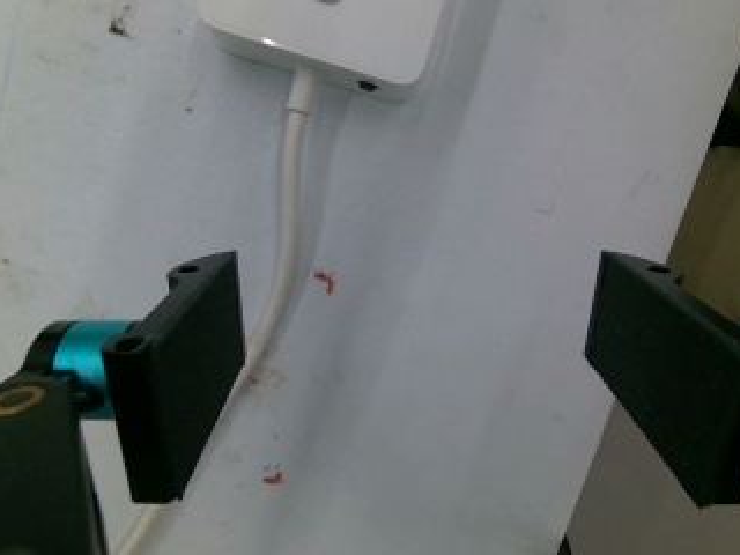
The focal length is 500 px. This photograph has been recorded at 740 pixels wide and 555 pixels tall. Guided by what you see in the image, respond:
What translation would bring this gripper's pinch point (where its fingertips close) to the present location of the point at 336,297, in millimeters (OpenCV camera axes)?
(-25, 7, 112)

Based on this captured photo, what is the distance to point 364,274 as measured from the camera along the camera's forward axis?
0.729 feet

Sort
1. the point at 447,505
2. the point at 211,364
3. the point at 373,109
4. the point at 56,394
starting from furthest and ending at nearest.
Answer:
the point at 447,505, the point at 373,109, the point at 211,364, the point at 56,394

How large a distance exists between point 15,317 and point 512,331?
0.222m

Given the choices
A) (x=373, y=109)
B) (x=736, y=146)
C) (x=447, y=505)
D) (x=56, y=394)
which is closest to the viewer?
(x=56, y=394)

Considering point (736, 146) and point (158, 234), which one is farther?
point (736, 146)

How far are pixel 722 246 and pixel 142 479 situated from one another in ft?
1.310

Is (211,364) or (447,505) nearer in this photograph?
(211,364)

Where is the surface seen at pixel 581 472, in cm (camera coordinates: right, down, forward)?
(10.1, 9.3, 23.7)

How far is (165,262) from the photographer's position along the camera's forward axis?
8.64 inches

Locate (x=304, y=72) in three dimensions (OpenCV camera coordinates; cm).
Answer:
(-2.6, -7.9, 19.4)

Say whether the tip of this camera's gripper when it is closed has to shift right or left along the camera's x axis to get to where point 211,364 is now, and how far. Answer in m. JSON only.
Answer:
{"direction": "left", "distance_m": 0.040}

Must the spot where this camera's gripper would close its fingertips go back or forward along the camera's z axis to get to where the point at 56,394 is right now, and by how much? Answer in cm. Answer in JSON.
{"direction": "back", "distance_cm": 4.5}

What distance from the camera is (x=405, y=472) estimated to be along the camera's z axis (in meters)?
0.235

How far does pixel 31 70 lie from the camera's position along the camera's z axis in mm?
208

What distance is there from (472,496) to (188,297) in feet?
0.650

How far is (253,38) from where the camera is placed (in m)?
0.181

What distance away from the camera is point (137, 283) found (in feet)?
0.723

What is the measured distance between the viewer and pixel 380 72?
184mm

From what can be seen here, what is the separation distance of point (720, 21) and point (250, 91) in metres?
0.203

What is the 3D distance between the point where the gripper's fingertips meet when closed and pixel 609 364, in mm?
45

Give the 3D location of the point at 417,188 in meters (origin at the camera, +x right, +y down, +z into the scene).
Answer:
(0.021, -0.039, 0.218)

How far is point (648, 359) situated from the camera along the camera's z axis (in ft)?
0.297

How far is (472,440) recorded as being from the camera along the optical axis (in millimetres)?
234

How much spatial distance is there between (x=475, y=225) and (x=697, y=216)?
234 mm

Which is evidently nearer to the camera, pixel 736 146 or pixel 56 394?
pixel 56 394

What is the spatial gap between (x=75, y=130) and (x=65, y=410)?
18.8cm
